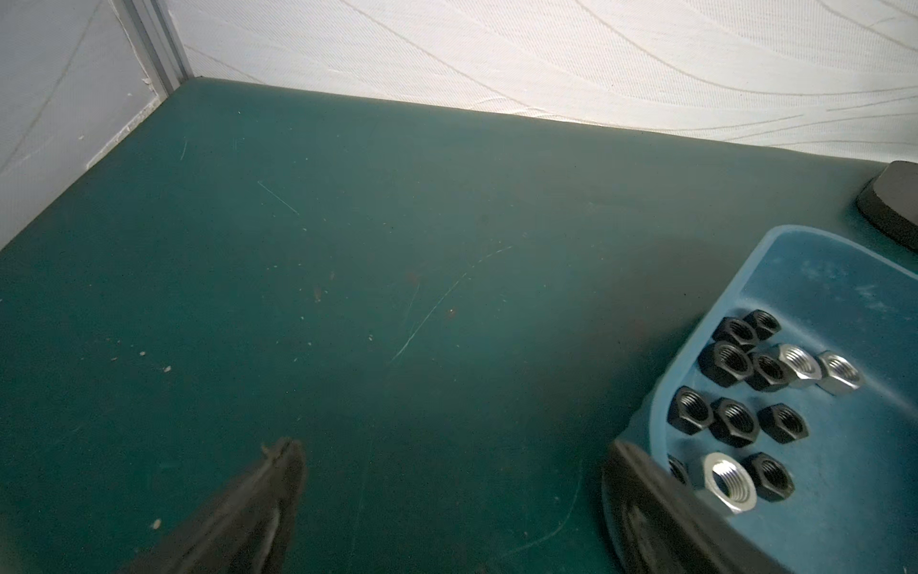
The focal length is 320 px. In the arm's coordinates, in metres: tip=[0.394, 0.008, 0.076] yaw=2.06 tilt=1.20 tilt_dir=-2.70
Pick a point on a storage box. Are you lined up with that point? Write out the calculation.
Storage box: pixel (819, 278)
Where the gripper would land if lowered vertically: (435, 500)
Error right in the picture: about 0.244 m
Error up in the picture: about 0.114 m
Picture right, in the arm's axes = (cos(yaw), sin(yaw)) = (cos(2.06), sin(2.06)) = (-0.470, 0.883)
Picture up, in the arm's axes = (-sin(yaw), cos(yaw)) = (-0.883, -0.470)
Move = error right * picture right + error up * picture up = 0.244 * (-0.470, 0.883) + 0.114 * (-0.883, -0.470) = (-0.215, 0.162) m
New position = tip + move = (0.394, 0.008) + (-0.215, 0.162) = (0.179, 0.170) m
Length of the move = sqrt((-0.215)^2 + 0.162^2) = 0.269 m
Lined up (within 0.02 m)? 0.269 >= 0.02, so no
